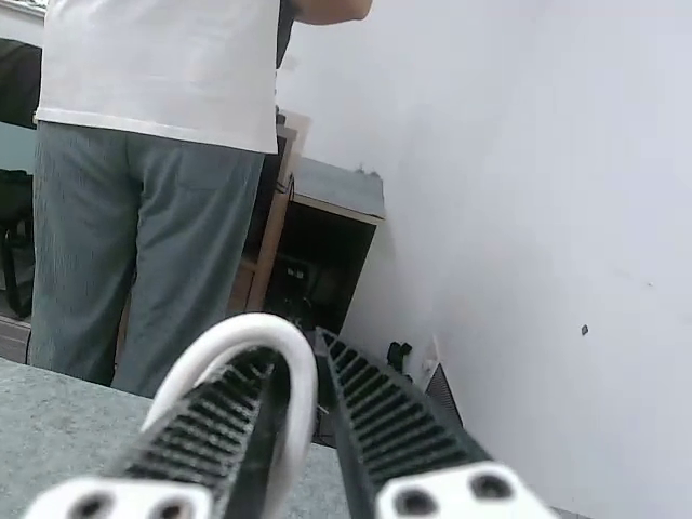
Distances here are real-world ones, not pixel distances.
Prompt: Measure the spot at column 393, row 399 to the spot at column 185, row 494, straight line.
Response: Roughly 4.4 cm.

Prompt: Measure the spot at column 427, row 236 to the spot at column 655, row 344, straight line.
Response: Roughly 94.1 cm.

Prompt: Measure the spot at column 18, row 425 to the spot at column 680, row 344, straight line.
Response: Roughly 72.8 cm.

